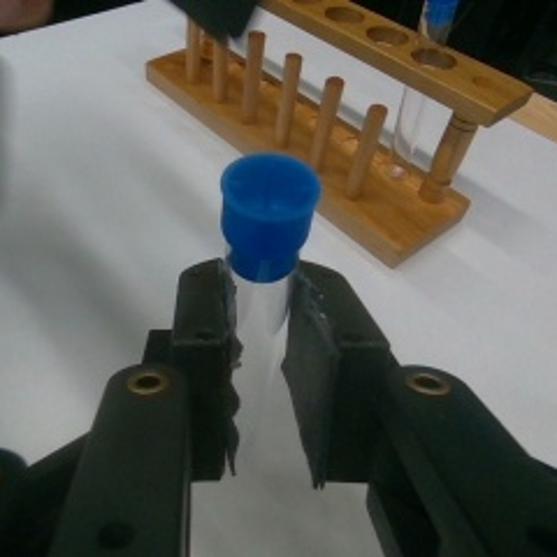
(1) What width must the gripper clear to close on the blue cap at <272, 189>? I need it in millimetres.
Solution: 12 millimetres
(2) From end to end, how long is the blue cap at <272, 189>? I need it in millimetres.
Solution: 19 millimetres
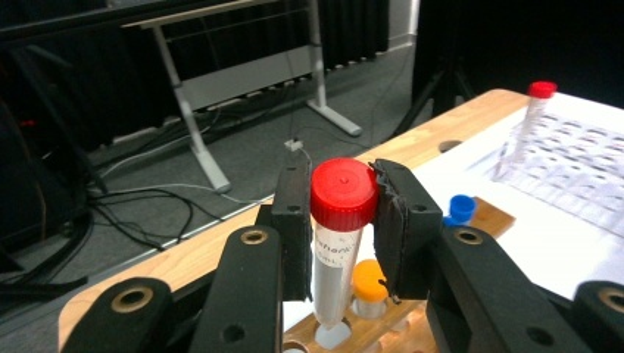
(3) What width must the gripper clear to close on the red cap at <343, 194>? I need it in millimetres.
Solution: 17 millimetres
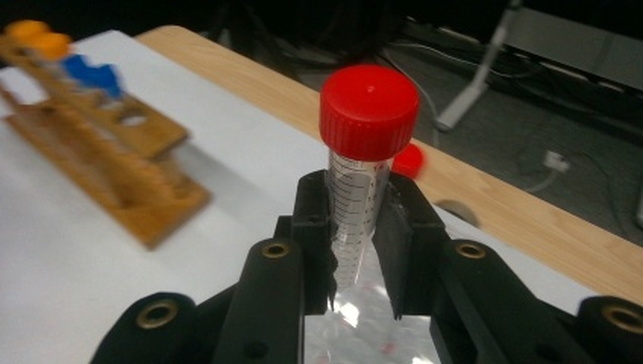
(4) What width must the gripper clear to close on the cap at <369, 102>? I need it in millimetres.
Solution: 17 millimetres
